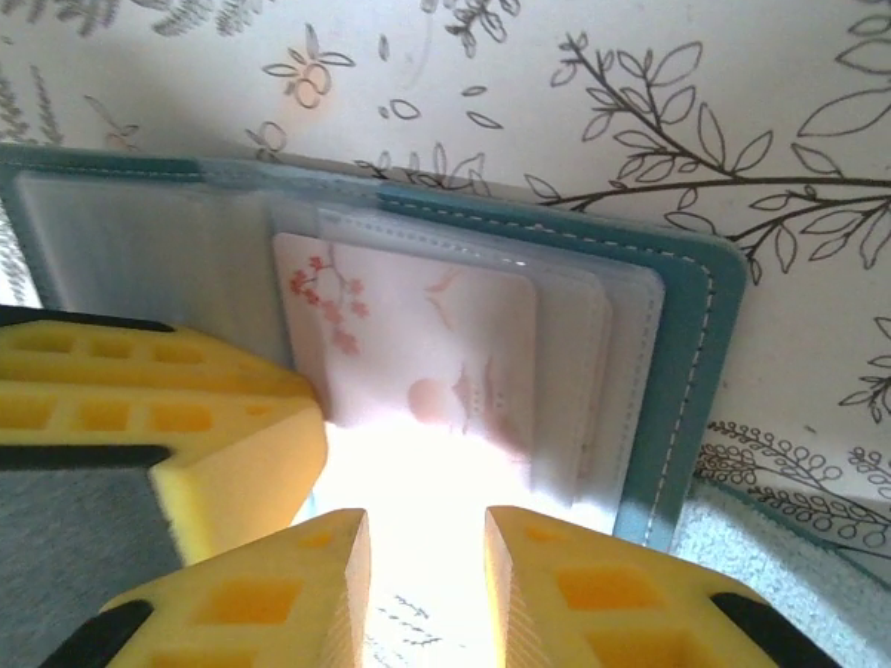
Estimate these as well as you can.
[request] How far past the fingertips, in the pointing direction, is the card holder at (128, 237)? In mm, please. A rough figure will do. Tell me briefly.
[reply] Something like 58 millimetres.
[request] Calculate the end-effector-frame translation, excluding approach, that aligns the gripper with the card holder at (128, 237). In mm, please. A rough figure will do. Tell me briefly.
[reply] That's 68 millimetres to the left and 31 millimetres up.
